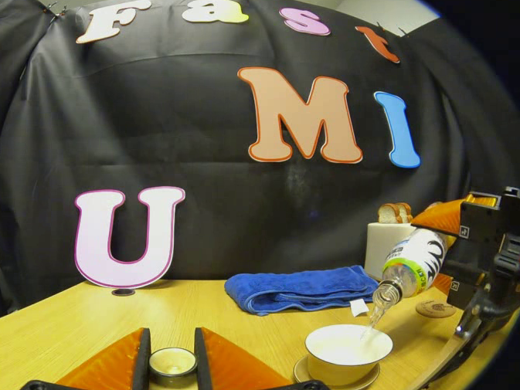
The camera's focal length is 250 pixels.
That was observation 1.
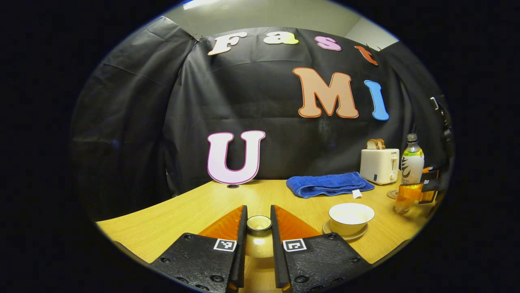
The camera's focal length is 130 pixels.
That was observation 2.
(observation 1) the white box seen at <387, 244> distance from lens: 24.2 inches
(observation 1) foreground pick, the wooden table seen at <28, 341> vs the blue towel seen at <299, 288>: the wooden table
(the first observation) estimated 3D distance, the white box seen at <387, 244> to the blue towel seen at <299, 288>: 11.9 inches
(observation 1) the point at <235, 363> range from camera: 3.2 inches
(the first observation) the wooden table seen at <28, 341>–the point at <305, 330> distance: 16.7 inches
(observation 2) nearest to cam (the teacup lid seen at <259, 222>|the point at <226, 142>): the teacup lid seen at <259, 222>
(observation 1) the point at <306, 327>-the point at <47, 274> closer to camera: the point at <306, 327>
